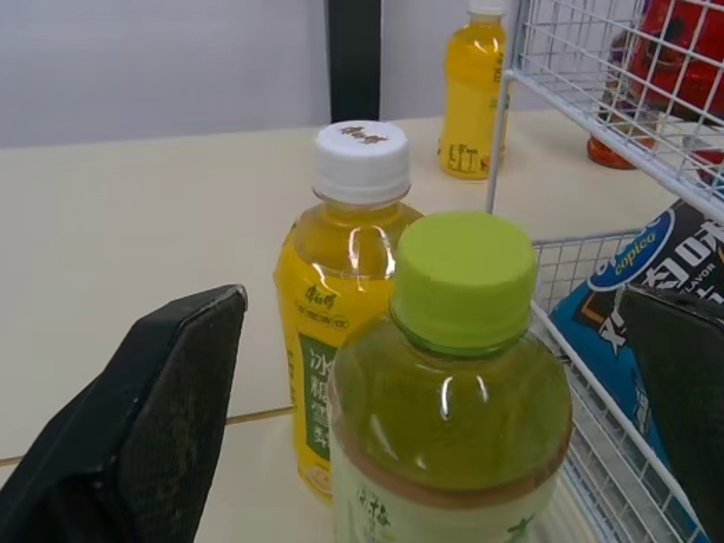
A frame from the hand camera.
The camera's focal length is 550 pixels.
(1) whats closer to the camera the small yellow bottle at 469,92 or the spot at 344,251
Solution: The nearer one is the spot at 344,251.
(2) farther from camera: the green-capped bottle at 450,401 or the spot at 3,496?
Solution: The more distant is the green-capped bottle at 450,401.
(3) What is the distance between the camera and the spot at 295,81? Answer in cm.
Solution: It's 72.8 cm away.
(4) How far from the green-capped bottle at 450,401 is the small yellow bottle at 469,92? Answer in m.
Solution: Just about 0.378 m.
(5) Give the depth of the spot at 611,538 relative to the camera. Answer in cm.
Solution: Looks like 21.4 cm.
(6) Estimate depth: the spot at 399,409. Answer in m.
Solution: About 0.120 m from the camera.
